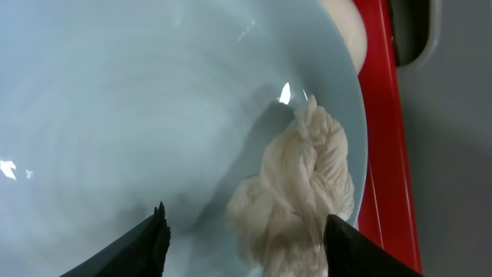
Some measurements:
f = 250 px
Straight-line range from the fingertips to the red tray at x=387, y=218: 4 in.
